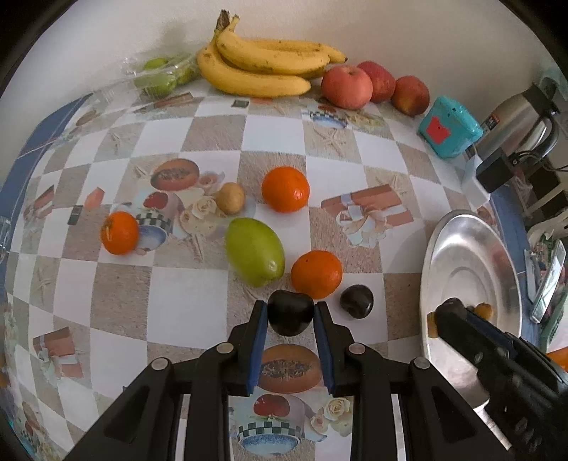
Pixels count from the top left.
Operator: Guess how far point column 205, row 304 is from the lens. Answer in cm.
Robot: 15.3
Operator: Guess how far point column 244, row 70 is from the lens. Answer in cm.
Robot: 21.4
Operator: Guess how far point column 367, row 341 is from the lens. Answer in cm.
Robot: 16.1
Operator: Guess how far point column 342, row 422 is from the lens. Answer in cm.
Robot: 13.3
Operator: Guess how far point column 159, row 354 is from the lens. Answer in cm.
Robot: 13.3
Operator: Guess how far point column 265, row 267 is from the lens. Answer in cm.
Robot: 13.8
